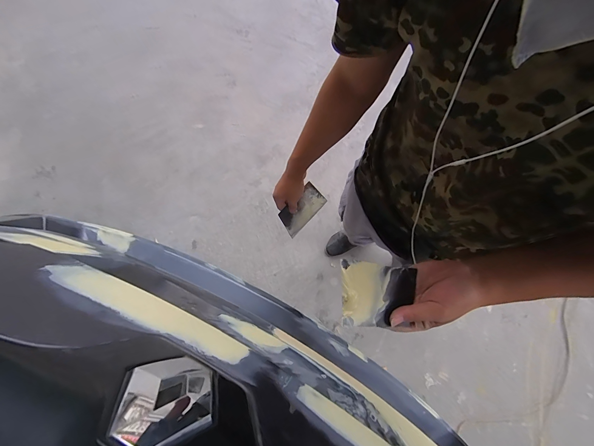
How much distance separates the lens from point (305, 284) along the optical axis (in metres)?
1.354

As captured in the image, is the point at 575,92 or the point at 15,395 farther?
the point at 15,395

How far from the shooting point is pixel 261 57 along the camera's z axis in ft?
5.040

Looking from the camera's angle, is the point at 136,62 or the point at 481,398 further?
the point at 136,62

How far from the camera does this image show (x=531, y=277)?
0.351m

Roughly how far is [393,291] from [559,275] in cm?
19.4

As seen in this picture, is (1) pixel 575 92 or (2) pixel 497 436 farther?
(2) pixel 497 436

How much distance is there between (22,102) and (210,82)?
3.042ft

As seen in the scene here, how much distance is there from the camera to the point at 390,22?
10.52 inches

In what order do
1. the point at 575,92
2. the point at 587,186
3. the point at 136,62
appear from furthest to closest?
the point at 136,62 → the point at 587,186 → the point at 575,92

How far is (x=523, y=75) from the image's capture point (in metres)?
0.210

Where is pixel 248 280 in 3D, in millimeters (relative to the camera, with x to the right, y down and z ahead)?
(-223, 267, 1342)

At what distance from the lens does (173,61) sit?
5.005ft

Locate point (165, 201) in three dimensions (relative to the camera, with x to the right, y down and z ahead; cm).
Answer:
(-61.9, -10.0, 136.3)

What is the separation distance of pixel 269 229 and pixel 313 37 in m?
1.066

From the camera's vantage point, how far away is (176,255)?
0.839m

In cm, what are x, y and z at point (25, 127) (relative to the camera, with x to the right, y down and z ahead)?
(-134.7, -47.3, 143.9)

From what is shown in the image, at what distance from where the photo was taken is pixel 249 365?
40.4cm

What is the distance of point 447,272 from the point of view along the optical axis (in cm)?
37.3

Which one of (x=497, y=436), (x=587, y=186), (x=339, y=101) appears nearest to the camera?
(x=587, y=186)

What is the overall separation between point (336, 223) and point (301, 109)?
0.628 meters

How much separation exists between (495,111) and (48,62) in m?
2.026

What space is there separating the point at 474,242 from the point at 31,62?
212.8 centimetres
